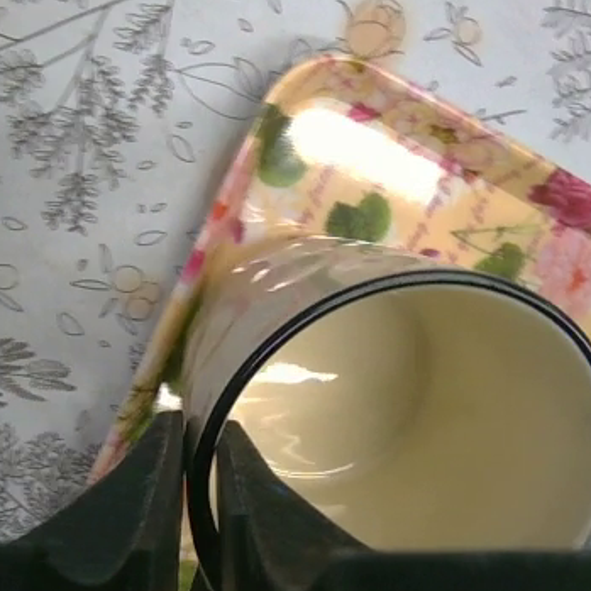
(1) Tell me how much farther the gripper must advance to line up with the floral tray at column 353, row 154. I need it in centimetres.
Solution: 9.3 centimetres
(2) Which way to the floral tray at column 353, row 154 from the tool tip, left or right?
Solution: right
